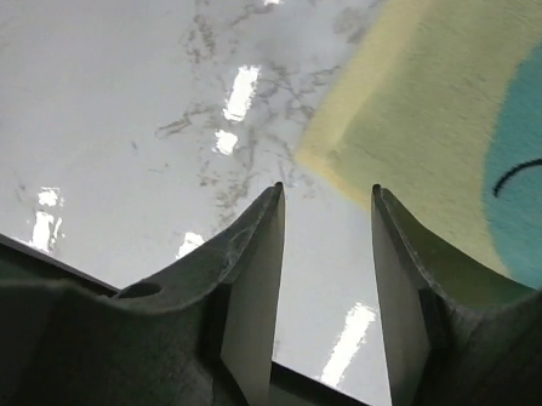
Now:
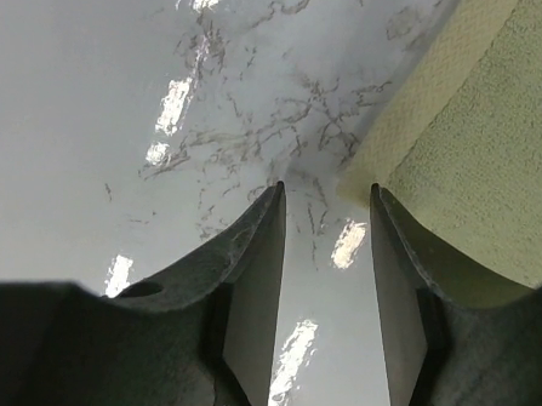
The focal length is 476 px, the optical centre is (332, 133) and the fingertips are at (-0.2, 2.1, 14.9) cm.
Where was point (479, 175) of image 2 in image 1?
[405, 146]
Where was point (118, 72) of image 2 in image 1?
[139, 58]
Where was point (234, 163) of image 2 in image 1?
[223, 127]
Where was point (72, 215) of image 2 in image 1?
[109, 165]
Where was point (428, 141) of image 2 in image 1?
[362, 118]
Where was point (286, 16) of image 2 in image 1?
[258, 15]
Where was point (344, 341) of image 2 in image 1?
[313, 278]
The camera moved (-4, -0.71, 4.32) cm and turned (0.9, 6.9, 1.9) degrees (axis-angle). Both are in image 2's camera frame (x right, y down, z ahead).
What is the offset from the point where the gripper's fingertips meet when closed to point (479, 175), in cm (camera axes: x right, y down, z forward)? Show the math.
Same point in image 1: (405, 146)
Lens distortion: small
Without the rotation = (405, 146) rotated by (-0.9, -6.9, -1.9) degrees = (348, 152)
Shift in x = 348 - 479 = -131 px
Pixels from centre = 348 - 332 = 16 px
Depth = (focal length * move right - pixels from centre * move ahead) / shift = (476 * (-4) - 16 * 4.32) / (-131) = (-1904 - 69.12) / (-131) = -1973.12 / (-131) = 15.1 cm
Right of the camera = (x - centre x) * depth / focal length = (479 - 332) * 15.1 / 476 = 4.7 cm
Down from the camera = (y - centre y) * depth / focal length = (175 - 133) * 15.1 / 476 = 1.3 cm
Offset = (right, down, depth) - fingertips = (4.7, 1.3, 15.1) - (-0.2, 2.1, 14.9) = (4.9, -0.8, 0.2) cm
Is that point where the fingertips would close? maybe
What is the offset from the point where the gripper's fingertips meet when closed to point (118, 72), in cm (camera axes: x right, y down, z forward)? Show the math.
Same point in image 1: (139, 58)
Lens distortion: small
Without the rotation = (139, 58) rotated by (-0.9, -6.9, -1.9) degrees = (67, 69)
Shift in x = 67 - 118 = -51 px
Pixels from centre = 67 - 332 = -265 px
Depth = (focal length * move right - pixels from centre * move ahead) / shift = (476 * (-4) - (-265) * 4.32) / (-51) = (-1904 - (-1144.8)) / (-51) = -759.2 / (-51) = 14.9 cm
Right of the camera = (x - centre x) * depth / focal length = (118 - 332) * 14.9 / 476 = -6.7 cm
Down from the camera = (y - centre y) * depth / focal length = (72 - 133) * 14.9 / 476 = -1.9 cm
Offset = (right, down, depth) - fingertips = (-6.7, -1.9, 14.9) - (-0.2, 2.1, 14.9) = (-6.5, -4.0, 0.0) cm
Is that point where the fingertips would close? no
